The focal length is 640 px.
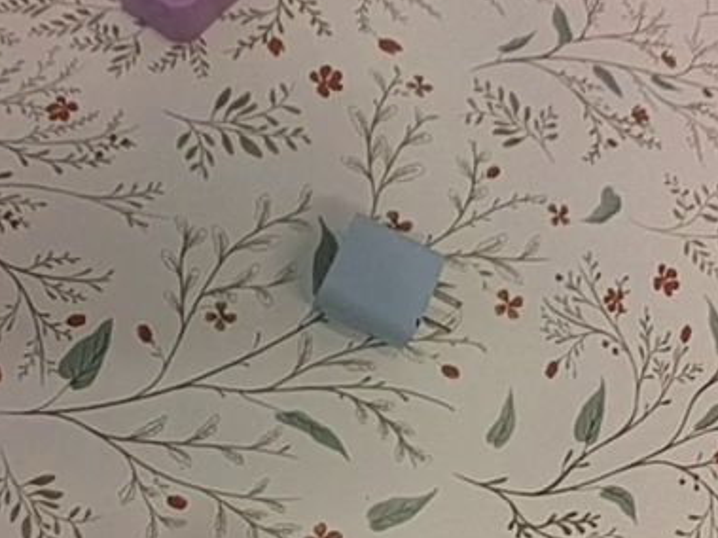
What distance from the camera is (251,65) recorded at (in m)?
0.30

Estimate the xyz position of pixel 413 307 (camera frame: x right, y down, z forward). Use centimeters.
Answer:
(2.2, 1.5, 25.4)

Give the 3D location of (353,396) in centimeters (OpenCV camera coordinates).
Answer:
(-0.2, 5.4, 26.8)

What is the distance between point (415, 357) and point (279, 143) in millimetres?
114

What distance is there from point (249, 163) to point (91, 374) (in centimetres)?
11.5

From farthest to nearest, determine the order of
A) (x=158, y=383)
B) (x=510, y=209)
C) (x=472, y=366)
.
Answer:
(x=510, y=209)
(x=472, y=366)
(x=158, y=383)

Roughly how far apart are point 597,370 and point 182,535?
7.92 inches

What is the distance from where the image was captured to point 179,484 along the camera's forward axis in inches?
9.72

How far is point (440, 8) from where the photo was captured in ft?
1.07

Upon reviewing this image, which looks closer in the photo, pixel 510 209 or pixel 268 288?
pixel 268 288

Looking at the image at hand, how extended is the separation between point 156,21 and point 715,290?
1.040ft

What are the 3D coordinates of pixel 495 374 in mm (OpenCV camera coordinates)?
(61, 46, 281)

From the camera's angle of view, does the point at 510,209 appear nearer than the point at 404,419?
No

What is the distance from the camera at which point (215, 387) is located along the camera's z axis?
0.851 ft

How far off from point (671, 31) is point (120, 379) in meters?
0.37

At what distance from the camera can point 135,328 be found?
26.0 centimetres

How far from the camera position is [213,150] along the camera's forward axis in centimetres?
28.5

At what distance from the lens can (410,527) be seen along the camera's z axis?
0.26 meters

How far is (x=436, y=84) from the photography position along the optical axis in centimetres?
31.4

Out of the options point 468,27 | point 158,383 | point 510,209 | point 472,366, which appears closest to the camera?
point 158,383

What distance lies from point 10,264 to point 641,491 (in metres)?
0.31

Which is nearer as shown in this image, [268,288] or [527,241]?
[268,288]

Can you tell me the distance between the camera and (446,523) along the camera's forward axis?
0.855 ft
